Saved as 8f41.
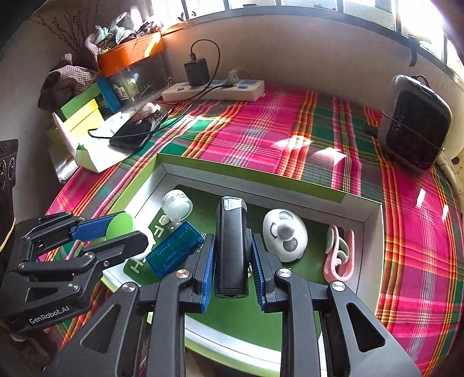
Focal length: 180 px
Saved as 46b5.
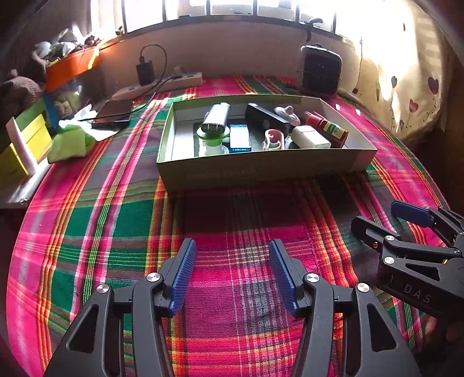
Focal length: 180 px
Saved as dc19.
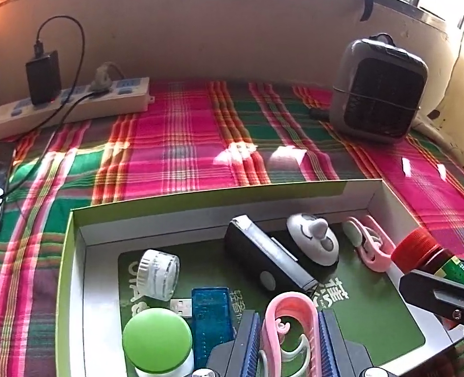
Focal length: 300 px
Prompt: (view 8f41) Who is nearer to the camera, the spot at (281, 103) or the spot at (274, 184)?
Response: spot at (274, 184)

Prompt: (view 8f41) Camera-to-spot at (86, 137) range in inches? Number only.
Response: 9.2

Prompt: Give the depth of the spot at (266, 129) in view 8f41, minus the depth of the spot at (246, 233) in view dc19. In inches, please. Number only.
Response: 2.9

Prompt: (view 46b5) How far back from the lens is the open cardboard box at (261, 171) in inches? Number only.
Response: 6.1

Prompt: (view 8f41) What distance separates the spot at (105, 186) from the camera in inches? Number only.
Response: 9.2

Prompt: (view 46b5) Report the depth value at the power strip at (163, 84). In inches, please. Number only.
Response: 14.4

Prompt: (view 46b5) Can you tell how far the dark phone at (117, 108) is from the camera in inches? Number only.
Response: 11.1

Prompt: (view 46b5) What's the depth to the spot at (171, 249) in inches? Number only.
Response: 4.9

